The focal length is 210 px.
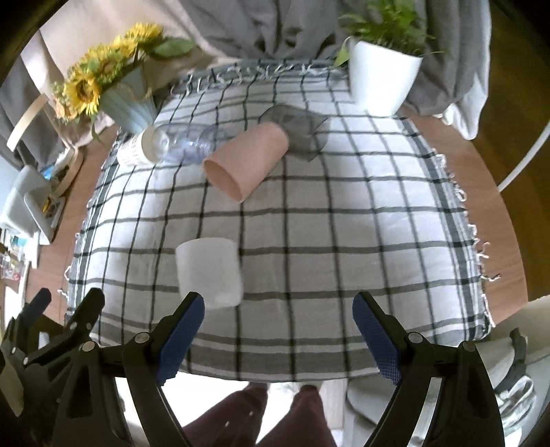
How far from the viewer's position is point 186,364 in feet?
0.650

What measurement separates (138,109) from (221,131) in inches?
10.84

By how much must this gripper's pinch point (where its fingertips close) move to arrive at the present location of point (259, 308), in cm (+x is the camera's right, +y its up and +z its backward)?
(-2.1, -4.2, -9.2)

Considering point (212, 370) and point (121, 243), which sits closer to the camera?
point (212, 370)

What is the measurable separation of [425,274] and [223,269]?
0.238m

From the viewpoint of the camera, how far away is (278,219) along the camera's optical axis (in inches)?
10.32

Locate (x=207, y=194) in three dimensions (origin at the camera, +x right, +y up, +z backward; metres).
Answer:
(-0.100, 0.059, -0.288)

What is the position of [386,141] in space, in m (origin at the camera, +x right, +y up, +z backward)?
(0.188, 0.164, -0.305)

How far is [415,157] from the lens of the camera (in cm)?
28.7

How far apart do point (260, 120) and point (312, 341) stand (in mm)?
297

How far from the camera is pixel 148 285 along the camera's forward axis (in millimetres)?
240

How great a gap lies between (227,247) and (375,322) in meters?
0.154

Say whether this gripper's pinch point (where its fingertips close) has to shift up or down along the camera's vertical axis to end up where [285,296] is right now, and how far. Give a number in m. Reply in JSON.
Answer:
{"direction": "down", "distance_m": 0.029}

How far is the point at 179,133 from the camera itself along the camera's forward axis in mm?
267

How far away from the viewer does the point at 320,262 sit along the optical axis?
23.6 centimetres

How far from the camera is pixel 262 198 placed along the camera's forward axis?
0.276 m

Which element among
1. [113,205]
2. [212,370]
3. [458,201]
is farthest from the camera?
[113,205]

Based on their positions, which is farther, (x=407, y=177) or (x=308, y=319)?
(x=407, y=177)

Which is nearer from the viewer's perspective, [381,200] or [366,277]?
[366,277]

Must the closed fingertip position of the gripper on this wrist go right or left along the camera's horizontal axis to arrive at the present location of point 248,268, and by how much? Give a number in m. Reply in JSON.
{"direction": "left", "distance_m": 0.035}

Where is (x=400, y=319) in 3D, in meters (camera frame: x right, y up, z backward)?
(0.141, -0.095, -0.199)

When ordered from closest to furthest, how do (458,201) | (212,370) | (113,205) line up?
(212,370)
(458,201)
(113,205)

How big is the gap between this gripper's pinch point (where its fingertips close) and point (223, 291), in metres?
0.080

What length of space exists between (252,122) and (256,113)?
0.096 ft

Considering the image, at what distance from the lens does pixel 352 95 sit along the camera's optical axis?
35.1 cm

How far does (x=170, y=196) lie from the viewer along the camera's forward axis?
0.966 ft

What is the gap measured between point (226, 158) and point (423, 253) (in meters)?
0.268
